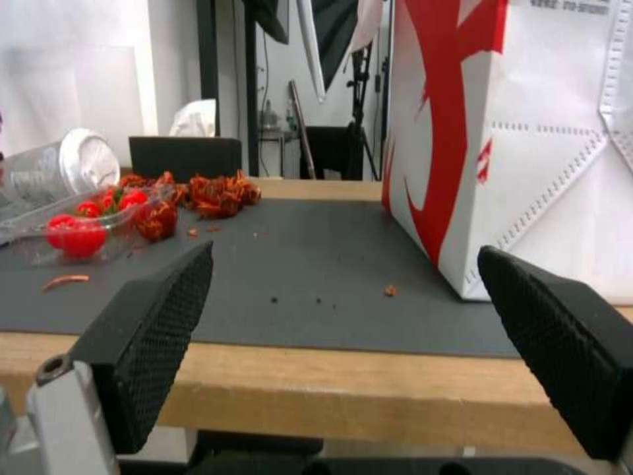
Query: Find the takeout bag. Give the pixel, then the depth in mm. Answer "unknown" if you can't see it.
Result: (501, 145), 212 millimeters
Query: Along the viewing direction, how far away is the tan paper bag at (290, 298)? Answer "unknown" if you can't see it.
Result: unknown
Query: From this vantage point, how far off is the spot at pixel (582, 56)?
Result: 201 millimeters.
